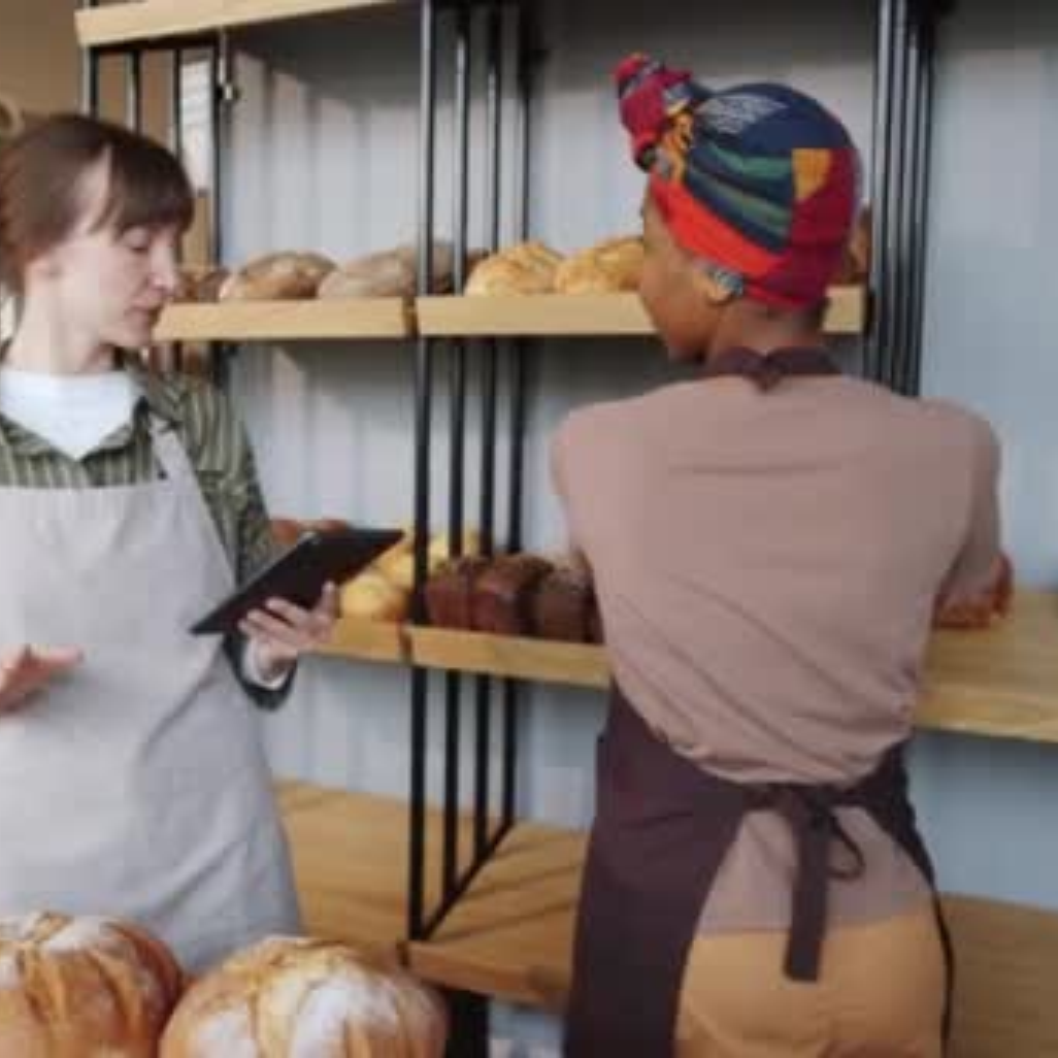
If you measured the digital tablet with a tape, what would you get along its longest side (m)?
About 0.22m
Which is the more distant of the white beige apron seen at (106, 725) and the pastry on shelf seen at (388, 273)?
The pastry on shelf
